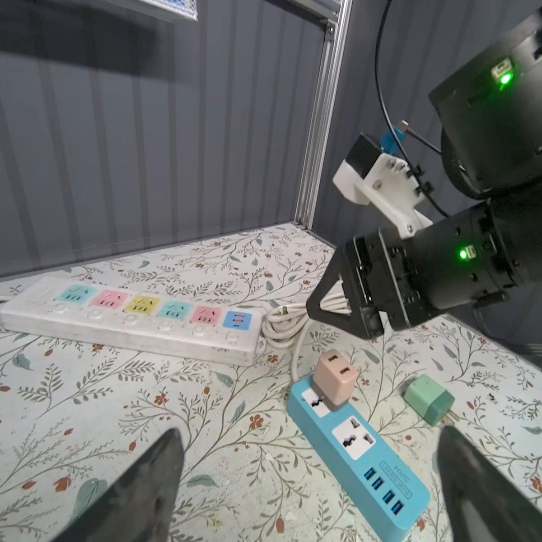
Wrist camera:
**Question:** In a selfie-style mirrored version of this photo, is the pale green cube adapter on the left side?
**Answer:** Yes.

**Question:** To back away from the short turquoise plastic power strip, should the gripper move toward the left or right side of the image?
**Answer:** Left.

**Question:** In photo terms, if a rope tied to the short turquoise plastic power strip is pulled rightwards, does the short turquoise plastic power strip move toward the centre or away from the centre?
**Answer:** Away from the centre.

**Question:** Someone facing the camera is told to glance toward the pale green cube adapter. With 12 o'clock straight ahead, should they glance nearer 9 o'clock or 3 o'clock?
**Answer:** 9 o'clock.

